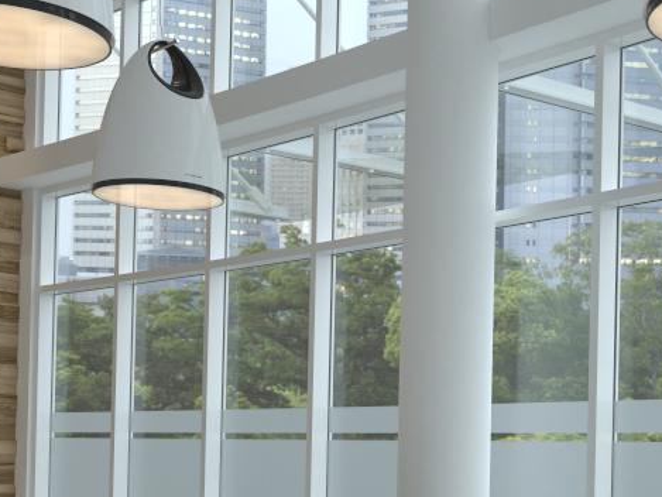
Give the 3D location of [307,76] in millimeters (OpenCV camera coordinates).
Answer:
(-178, -1377, 10668)

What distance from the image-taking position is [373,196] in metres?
10.7

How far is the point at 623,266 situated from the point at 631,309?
1.03 feet

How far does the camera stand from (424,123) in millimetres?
8865

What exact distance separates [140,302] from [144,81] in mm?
5050

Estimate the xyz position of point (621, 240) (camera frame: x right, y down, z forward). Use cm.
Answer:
(197, -7, 846)

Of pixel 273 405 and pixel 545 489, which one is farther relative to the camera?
pixel 273 405

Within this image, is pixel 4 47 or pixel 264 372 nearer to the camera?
pixel 4 47

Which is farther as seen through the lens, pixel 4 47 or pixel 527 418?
pixel 527 418

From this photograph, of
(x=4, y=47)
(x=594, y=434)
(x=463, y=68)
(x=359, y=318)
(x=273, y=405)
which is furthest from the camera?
(x=273, y=405)

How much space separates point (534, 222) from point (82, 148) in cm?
583

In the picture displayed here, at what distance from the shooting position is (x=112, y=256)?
45.2 ft

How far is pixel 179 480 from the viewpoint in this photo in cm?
1240

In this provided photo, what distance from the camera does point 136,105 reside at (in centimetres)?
849

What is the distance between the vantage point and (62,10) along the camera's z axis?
5.30 m

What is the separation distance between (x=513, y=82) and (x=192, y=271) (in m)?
4.17

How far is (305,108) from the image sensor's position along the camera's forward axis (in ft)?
35.7

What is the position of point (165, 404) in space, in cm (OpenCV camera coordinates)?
(-165, 156, 1273)

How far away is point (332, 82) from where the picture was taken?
10388 millimetres

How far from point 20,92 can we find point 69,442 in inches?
157

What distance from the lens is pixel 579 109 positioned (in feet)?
29.4

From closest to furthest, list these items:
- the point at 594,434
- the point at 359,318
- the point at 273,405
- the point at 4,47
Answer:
the point at 4,47 → the point at 594,434 → the point at 359,318 → the point at 273,405

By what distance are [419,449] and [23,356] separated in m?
7.19
